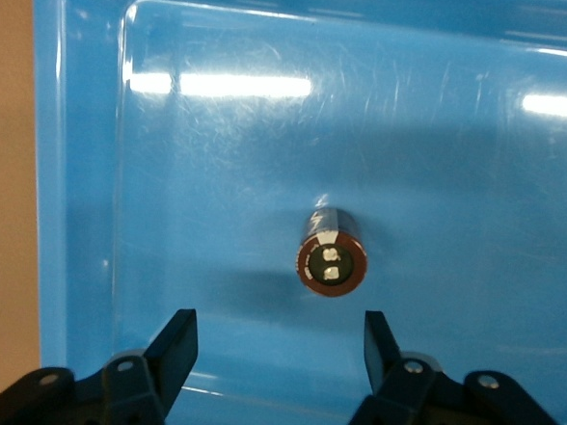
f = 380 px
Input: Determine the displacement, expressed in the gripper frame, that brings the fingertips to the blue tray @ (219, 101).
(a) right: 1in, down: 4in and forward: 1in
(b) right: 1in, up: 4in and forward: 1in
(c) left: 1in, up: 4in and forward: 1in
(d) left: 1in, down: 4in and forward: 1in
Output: c
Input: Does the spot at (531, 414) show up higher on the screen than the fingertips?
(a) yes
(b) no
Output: b
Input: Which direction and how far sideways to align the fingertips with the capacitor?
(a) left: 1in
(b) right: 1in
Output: b
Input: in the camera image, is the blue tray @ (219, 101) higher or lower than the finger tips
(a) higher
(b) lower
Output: a
